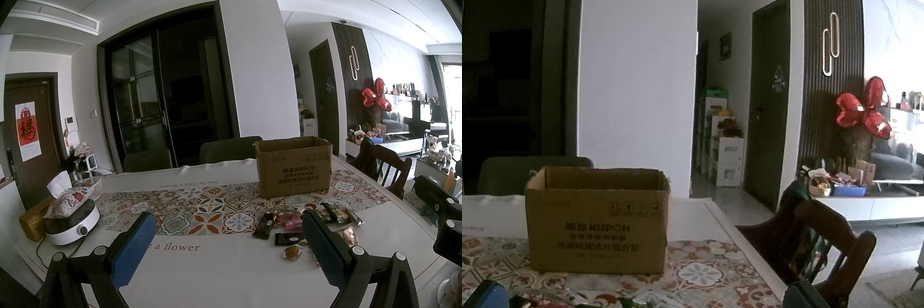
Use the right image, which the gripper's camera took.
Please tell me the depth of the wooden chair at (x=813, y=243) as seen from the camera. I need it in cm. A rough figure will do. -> 72 cm
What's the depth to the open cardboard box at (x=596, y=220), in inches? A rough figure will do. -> 20 in
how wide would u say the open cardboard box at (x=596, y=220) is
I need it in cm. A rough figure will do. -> 23 cm
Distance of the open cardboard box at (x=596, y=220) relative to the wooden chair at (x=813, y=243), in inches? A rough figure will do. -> 21 in
